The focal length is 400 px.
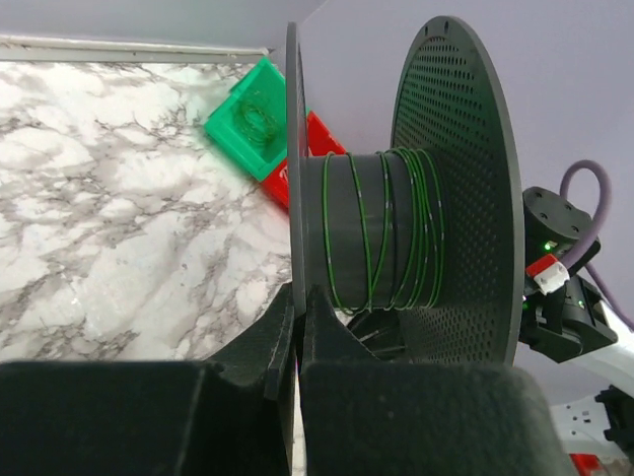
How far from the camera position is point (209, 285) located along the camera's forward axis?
52.9 cm

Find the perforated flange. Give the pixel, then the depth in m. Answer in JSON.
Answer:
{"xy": [467, 197], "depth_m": 0.146}

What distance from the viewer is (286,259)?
2.165 feet

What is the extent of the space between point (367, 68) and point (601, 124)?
1.419 ft

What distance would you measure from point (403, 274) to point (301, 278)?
0.062 meters

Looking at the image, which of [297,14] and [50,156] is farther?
[297,14]

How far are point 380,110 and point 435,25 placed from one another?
2.220ft

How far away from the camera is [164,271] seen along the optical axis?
488 millimetres

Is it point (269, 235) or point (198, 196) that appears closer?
point (198, 196)

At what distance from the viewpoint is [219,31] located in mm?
698

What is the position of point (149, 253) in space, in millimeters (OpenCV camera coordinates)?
(-202, 18, 482)

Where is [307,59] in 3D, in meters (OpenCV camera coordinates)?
(-0.020, -0.387, 0.864)

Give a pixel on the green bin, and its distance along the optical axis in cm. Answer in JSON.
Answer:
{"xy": [230, 148], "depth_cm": 60.9}

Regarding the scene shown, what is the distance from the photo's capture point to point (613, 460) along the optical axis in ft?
1.706

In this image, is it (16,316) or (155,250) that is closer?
(16,316)

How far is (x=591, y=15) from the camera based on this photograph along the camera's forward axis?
2.012 ft

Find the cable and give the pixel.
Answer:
(385, 231)

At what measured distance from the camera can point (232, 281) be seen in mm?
559

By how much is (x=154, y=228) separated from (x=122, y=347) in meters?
0.150

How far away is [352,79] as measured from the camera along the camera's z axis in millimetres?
832
